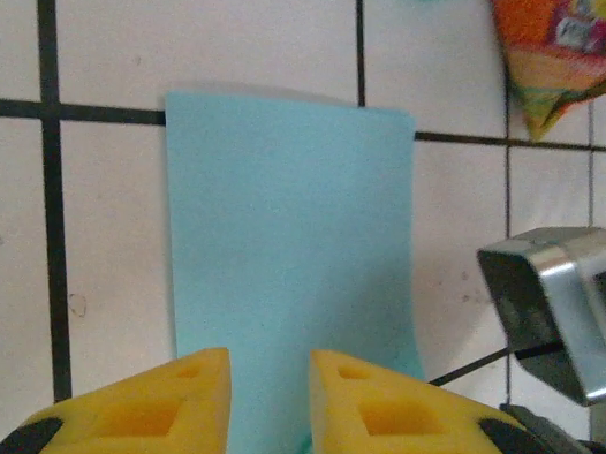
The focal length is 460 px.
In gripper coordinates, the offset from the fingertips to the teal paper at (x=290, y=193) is 0.7cm to the right, 1.3cm up and 5.8cm forward.
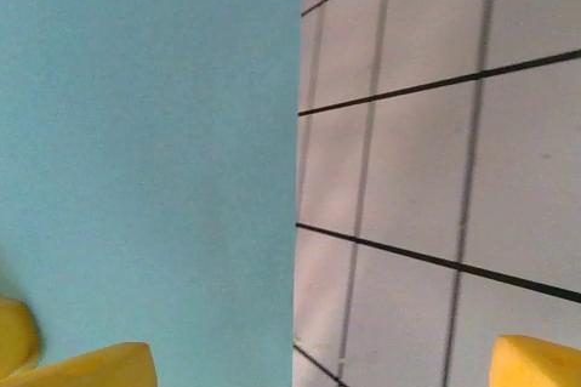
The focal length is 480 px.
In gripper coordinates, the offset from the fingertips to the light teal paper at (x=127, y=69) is 4.3cm to the left, 4.8cm up and 4.1cm forward.
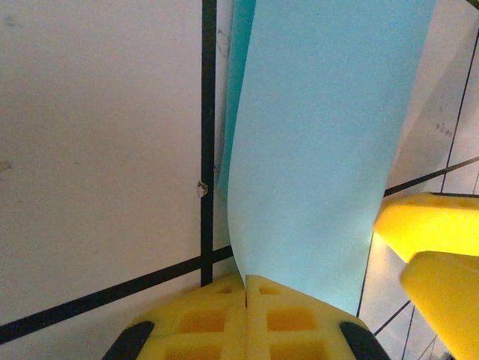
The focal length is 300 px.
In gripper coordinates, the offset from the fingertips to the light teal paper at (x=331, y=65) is 2.9cm to the right, 6.3cm up and 3.4cm forward.
